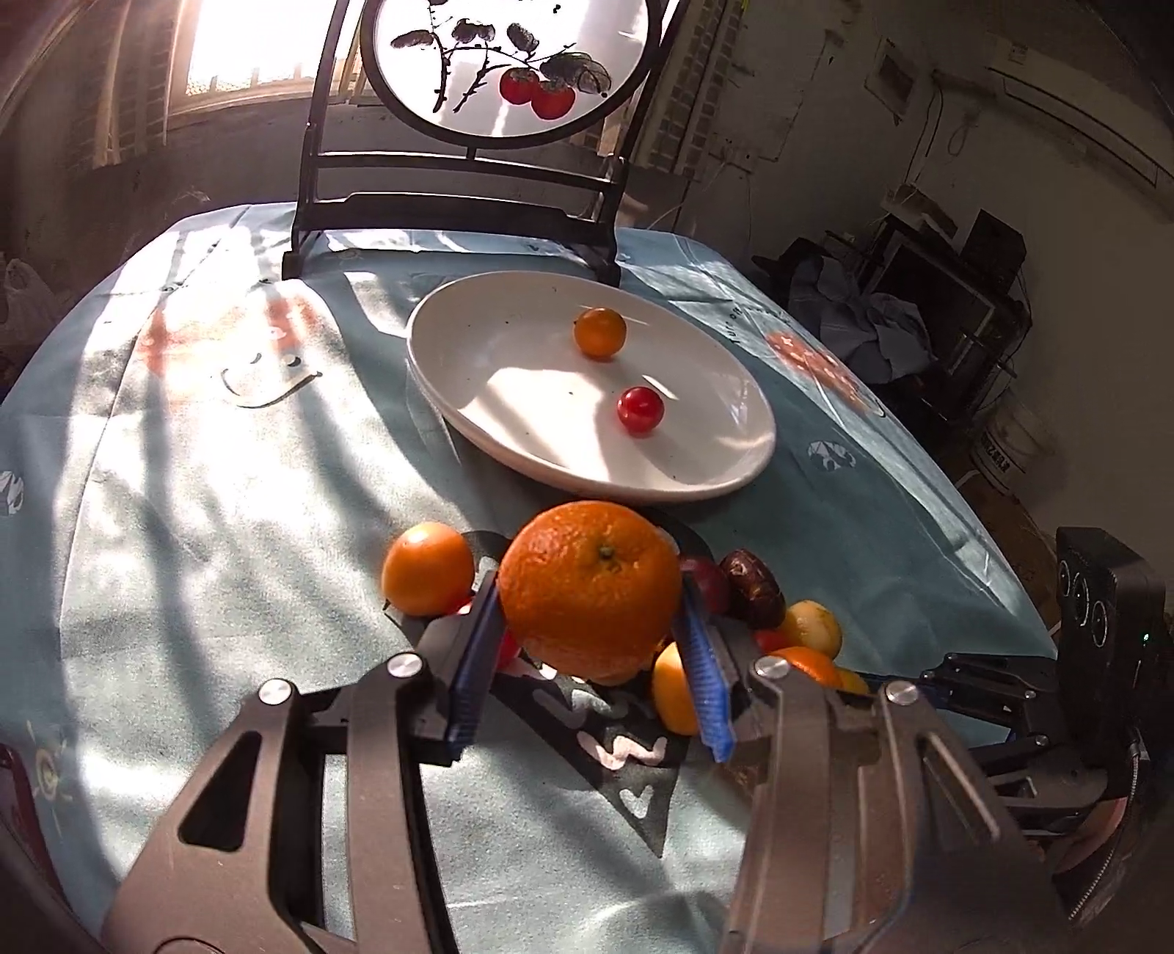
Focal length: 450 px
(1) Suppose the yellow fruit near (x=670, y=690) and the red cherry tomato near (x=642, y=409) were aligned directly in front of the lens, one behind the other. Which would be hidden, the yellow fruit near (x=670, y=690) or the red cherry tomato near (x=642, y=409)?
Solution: the red cherry tomato
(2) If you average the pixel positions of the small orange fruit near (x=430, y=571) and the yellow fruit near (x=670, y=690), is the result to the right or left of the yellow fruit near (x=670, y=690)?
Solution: left
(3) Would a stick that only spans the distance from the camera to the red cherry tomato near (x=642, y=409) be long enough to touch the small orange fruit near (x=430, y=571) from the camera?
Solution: yes
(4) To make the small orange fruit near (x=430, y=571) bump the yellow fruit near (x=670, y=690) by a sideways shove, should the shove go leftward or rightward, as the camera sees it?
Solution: rightward
